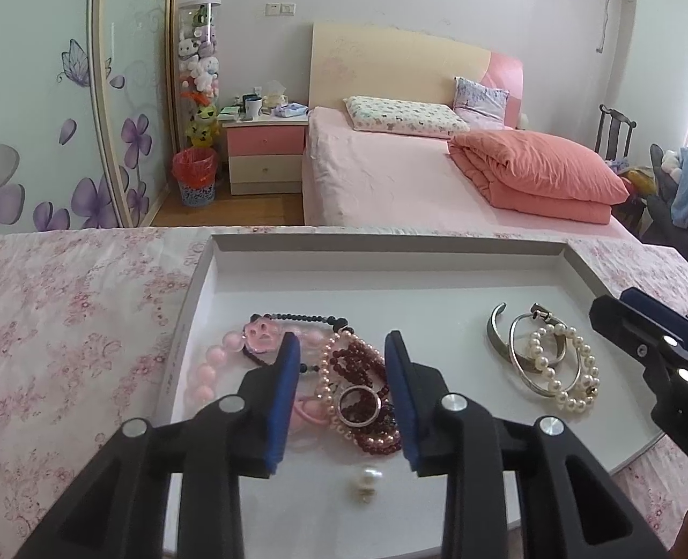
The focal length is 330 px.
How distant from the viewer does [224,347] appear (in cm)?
18.1

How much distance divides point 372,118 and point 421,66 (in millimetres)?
651

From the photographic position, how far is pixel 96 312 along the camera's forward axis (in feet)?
0.65

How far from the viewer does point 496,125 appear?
177.3cm

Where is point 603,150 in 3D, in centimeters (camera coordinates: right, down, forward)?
(204.2, -97.1, 183.2)

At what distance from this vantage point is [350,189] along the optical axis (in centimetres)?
104.3

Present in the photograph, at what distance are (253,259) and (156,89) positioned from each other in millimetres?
1863

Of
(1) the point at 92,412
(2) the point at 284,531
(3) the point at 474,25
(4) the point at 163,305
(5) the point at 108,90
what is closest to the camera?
(2) the point at 284,531

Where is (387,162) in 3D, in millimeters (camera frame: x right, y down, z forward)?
(177, -467, 1255)

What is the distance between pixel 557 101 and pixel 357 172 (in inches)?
84.09

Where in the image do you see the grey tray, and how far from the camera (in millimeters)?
(194, 282), 190 millimeters

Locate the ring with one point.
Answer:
[359,404]

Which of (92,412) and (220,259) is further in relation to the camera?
(220,259)

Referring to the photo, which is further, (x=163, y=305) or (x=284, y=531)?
(x=163, y=305)

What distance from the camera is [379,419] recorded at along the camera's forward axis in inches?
6.26

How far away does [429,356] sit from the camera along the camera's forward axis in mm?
204

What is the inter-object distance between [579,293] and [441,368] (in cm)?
17.3

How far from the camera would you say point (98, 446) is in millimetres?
127

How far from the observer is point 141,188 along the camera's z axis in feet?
4.68
